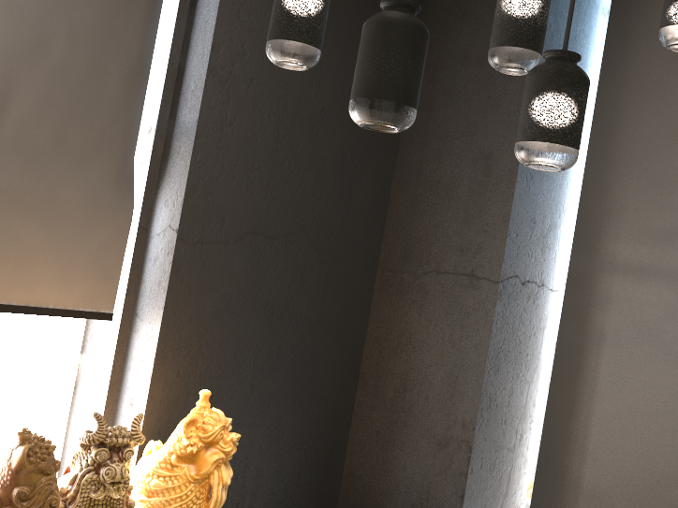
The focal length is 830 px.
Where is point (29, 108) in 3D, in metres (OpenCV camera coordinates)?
(-1.10, -0.52, 2.89)

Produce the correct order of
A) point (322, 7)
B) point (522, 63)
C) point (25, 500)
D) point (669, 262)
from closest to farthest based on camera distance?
point (322, 7)
point (25, 500)
point (669, 262)
point (522, 63)

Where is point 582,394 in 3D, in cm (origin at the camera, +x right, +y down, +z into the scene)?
(101, 58, 354)

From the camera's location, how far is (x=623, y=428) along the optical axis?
340cm

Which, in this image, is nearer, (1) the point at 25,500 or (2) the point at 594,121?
(1) the point at 25,500

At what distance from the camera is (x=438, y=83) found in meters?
3.74

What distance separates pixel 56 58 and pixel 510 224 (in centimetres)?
187

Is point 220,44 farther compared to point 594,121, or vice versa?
point 594,121

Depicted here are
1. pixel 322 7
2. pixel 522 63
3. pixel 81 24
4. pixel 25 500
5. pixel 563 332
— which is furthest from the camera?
pixel 522 63

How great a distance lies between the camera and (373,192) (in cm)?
380

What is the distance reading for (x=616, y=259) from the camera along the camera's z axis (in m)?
3.49

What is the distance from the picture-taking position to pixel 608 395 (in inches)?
136

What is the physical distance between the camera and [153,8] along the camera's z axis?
318cm

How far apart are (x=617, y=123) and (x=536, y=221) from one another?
1.84ft

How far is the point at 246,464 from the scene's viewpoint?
349 cm

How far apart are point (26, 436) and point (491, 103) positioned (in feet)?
7.35

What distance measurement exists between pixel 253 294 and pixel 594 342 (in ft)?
4.71

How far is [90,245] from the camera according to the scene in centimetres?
311

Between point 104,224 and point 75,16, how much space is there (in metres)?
0.78

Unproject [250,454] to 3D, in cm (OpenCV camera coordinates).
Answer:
(-37, 83, 350)

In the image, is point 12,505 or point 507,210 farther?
point 507,210

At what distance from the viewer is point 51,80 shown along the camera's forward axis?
9.62 feet

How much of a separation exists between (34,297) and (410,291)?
1.60 m
